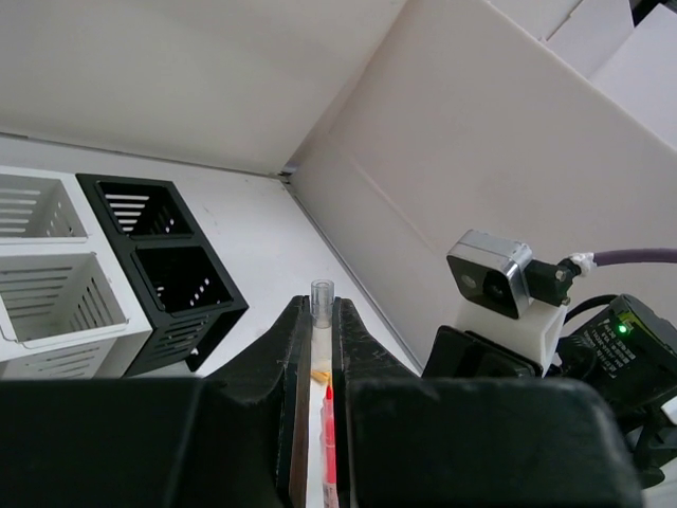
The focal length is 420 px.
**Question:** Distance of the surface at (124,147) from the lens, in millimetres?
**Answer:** 696 mm.

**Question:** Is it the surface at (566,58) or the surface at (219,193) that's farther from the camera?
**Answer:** The surface at (566,58).

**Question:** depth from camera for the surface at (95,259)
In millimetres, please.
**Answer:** 351 mm.

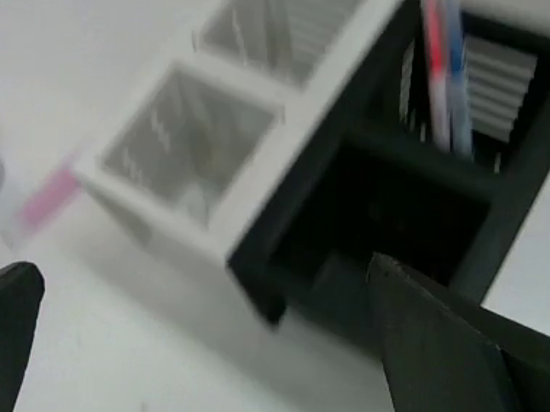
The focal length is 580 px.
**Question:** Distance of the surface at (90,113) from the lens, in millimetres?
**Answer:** 484 mm.

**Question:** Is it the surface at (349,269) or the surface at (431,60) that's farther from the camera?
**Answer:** The surface at (349,269).

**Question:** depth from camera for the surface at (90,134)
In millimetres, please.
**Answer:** 475 mm.

